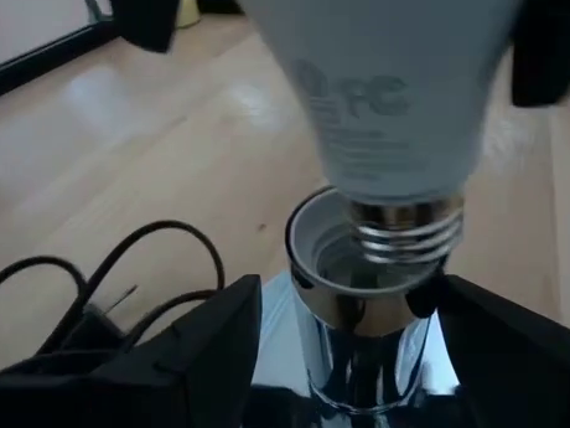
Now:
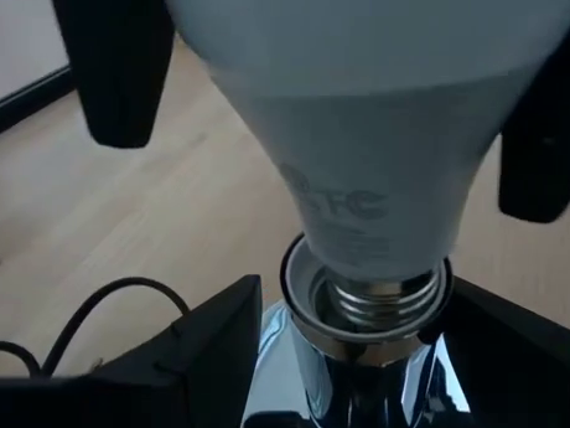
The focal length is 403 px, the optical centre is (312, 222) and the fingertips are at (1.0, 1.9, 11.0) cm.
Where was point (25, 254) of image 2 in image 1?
[0, 223]
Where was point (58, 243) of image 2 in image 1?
[35, 213]
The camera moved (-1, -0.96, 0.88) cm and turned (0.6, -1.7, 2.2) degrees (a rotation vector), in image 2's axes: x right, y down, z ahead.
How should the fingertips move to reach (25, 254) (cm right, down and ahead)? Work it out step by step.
Same point in image 1: (0, 223)
Lens distortion: small, but the point shifts too little to triangulate reliably
Depth by eye ≈ 24.4 cm
Right of the camera ≈ -17.7 cm
Down from the camera ≈ 2.0 cm
From the fingertips = (right, down, depth) - fingertips = (-17.7, 2.0, 24.4) - (1.0, 1.9, 11.0) = (-18.7, 0.1, 13.4) cm
Between the fingers? no
